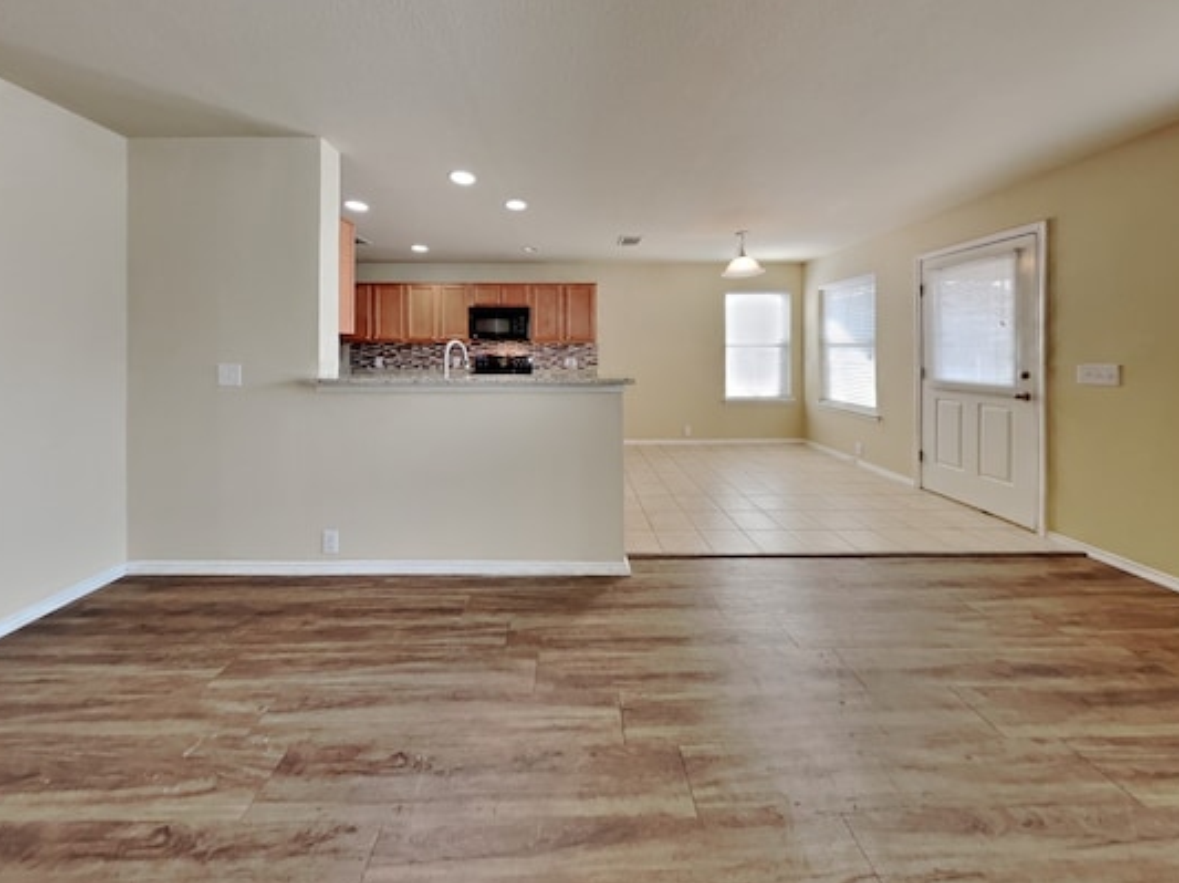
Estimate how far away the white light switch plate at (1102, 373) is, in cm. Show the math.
Opposite edges: (1076, 375), (1122, 375)
True span: about 26.8 cm
Apparent span = 1122 - 1076 = 46 px
Focal length: about 530 px
Depth = focal length * true span / apparent span = 530 * 26.8 / 46 = 308.8 cm
